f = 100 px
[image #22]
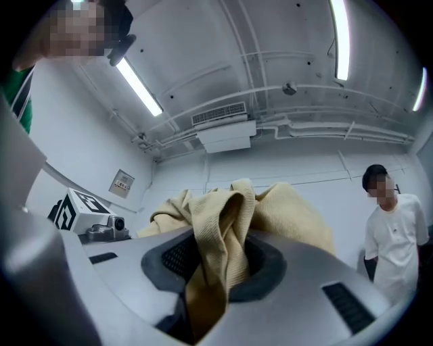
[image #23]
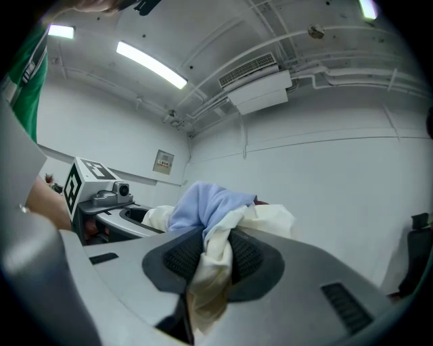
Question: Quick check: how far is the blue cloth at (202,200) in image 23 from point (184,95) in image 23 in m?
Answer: Roughly 2.53 m

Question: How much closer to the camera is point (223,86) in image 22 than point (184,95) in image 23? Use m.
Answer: 0.43 m

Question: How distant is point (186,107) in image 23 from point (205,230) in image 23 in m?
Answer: Roughly 2.76 m

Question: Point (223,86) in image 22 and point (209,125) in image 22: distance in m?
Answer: Roughly 0.75 m

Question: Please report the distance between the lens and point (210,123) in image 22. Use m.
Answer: Roughly 1.51 m

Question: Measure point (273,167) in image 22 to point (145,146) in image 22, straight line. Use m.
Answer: Roughly 2.93 m

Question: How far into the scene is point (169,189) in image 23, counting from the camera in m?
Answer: Roughly 2.54 m

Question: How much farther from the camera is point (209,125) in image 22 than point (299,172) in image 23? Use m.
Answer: 0.44 m

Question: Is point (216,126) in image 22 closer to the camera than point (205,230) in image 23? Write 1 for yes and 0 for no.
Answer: 0

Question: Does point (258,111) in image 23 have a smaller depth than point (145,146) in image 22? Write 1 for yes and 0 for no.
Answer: 1

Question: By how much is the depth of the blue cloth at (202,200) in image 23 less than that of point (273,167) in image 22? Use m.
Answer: 1.48 m

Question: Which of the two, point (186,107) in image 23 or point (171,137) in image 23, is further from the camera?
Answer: Point (171,137) in image 23

